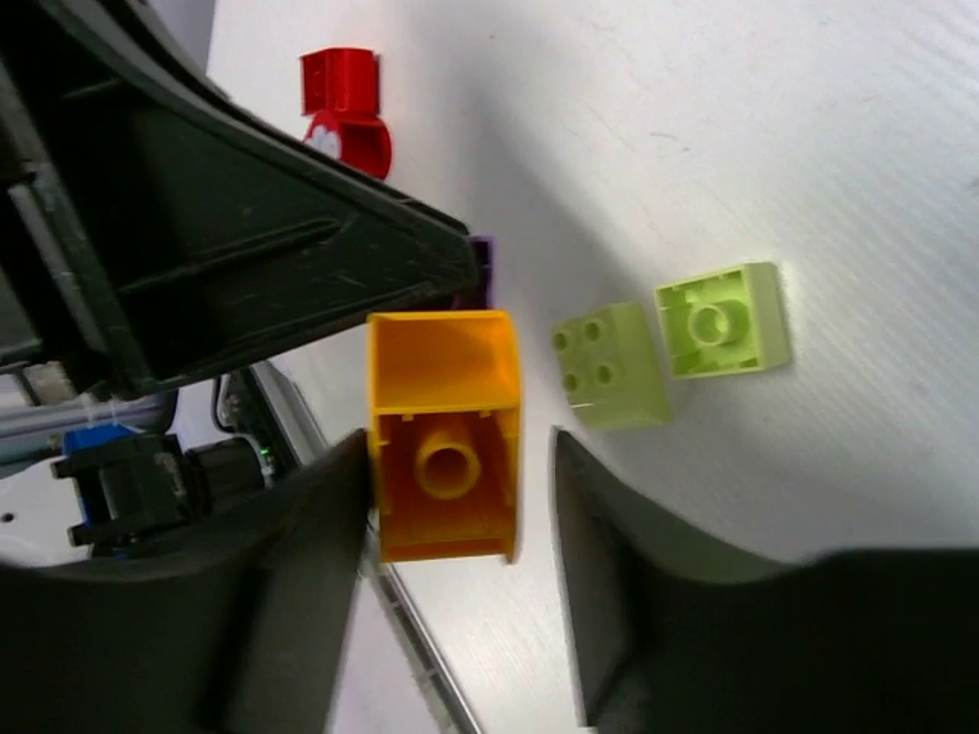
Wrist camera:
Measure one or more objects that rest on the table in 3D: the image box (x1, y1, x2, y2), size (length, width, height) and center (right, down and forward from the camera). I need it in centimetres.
1. light green toy block: [656, 263, 789, 379], [3.3, 3.1, 2.3], [7.6, -1.4, 19.1] cm

